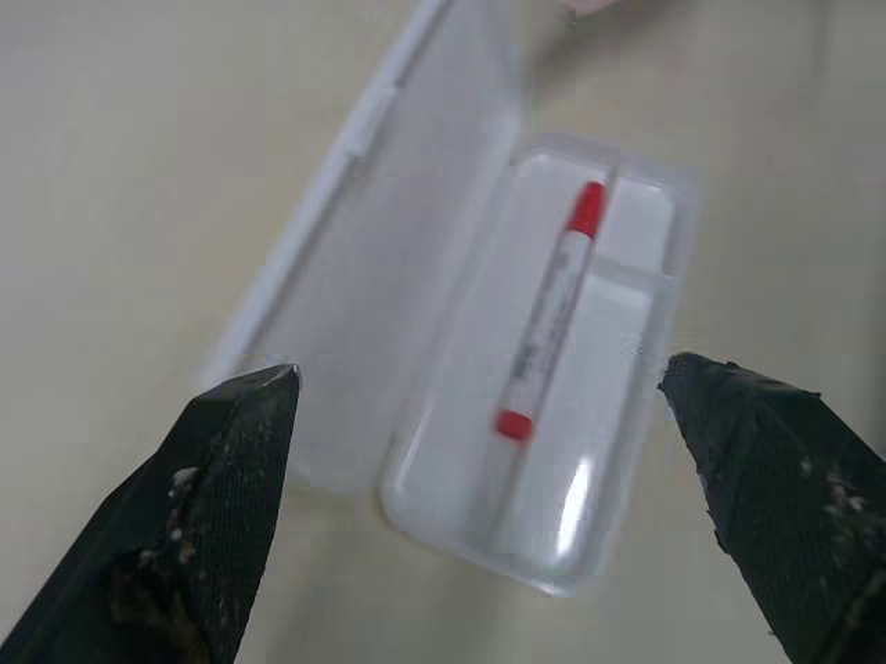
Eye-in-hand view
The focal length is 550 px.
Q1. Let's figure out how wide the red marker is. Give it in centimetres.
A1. Probably around 1.6 cm.

